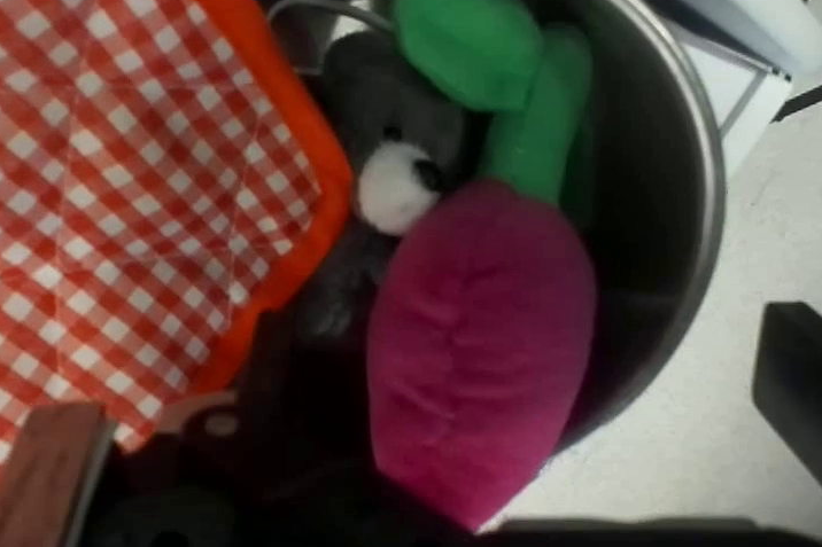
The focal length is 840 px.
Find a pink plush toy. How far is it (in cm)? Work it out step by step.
Pixel: (486, 298)
Edges: (372, 312), (578, 392)
Size in the image = √((578 − 372)² + (392 − 312)²) = 221 px
True size ≈ 4.3 cm
Depth = focal length × true size / size in the image = 840 × 4.3 / 221 = 16.3 cm
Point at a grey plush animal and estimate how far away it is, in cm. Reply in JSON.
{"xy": [388, 112], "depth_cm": 18.0}
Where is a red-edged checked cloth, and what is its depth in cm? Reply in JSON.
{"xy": [0, 181], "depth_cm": 13.3}
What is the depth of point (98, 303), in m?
0.151
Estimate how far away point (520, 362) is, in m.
0.156
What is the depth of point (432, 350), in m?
0.157
